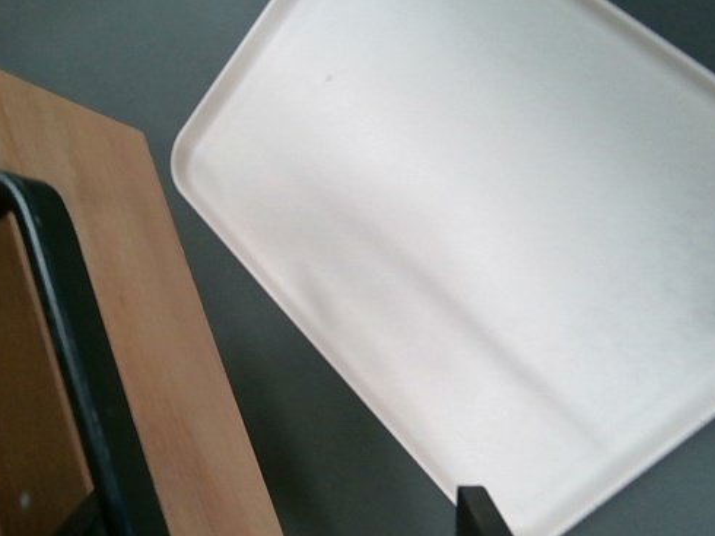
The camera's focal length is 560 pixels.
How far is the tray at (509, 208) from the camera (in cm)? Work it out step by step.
Real span: about 27.5 cm
Opposite edges: (323, 352), (670, 46)
Apparent span = sqrt((670 - 323)^2 + (352 - 46)^2) = 463 px
Depth = focal length * real span / apparent span = 560 * 27.5 / 463 = 33.3 cm
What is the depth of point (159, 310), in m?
0.219
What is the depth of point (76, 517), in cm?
12.4
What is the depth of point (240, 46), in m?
0.417
